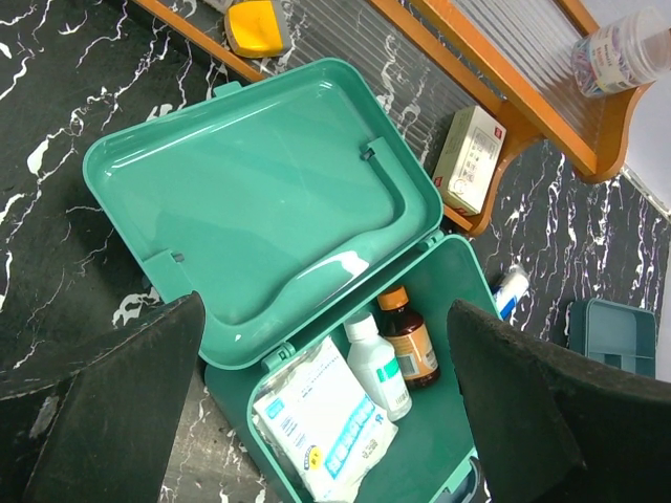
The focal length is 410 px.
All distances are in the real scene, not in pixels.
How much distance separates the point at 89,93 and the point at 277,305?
0.717 ft

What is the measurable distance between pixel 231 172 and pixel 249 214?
32 mm

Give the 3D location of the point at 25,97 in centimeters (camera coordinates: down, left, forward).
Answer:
(-11.0, 21.4, 28.7)

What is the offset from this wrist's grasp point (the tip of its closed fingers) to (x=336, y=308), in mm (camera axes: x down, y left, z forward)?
(17, -7, 122)

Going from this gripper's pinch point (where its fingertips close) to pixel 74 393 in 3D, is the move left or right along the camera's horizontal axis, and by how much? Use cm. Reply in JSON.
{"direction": "left", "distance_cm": 4.5}

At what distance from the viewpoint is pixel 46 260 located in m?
0.29

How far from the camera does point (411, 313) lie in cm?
40.3

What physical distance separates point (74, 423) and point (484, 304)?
1.058ft

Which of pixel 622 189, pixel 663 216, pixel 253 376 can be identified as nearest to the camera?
pixel 253 376

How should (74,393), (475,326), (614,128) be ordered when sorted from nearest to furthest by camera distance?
(74,393), (475,326), (614,128)

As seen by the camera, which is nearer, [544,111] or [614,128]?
[544,111]

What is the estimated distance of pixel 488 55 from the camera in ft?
0.98

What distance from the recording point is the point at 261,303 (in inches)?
10.38

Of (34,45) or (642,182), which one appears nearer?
(34,45)

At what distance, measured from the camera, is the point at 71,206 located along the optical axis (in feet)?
0.97

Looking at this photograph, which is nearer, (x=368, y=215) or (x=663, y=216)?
(x=368, y=215)

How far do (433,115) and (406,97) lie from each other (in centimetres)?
4.3

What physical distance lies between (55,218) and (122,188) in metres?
0.08

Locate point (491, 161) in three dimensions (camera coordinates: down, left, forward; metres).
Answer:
(-0.106, -0.187, 0.470)

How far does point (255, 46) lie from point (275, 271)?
21.1 centimetres

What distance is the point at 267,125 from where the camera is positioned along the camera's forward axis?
0.990 ft

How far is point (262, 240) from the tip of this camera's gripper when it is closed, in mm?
138

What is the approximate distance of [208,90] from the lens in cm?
35.3

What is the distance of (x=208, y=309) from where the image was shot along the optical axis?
24.8cm

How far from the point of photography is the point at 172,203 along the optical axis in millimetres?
260

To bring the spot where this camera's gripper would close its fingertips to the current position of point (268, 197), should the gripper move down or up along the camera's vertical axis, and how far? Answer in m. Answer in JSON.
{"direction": "up", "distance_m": 0.059}

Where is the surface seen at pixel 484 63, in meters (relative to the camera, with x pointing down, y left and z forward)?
(-0.140, -0.115, 0.298)
